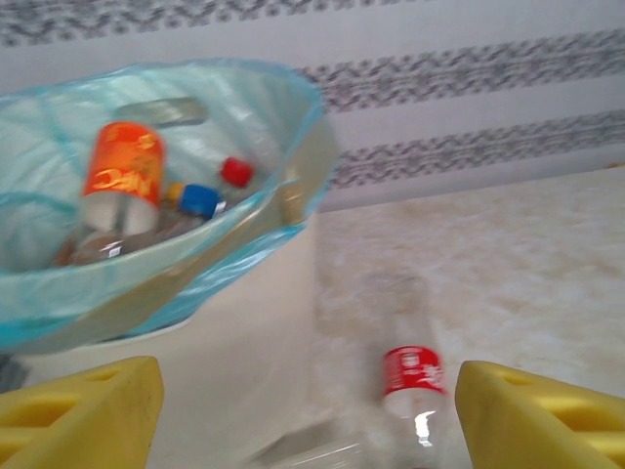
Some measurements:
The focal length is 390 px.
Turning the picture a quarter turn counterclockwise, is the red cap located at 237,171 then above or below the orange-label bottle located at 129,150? above
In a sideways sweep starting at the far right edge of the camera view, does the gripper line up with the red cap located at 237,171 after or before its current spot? after
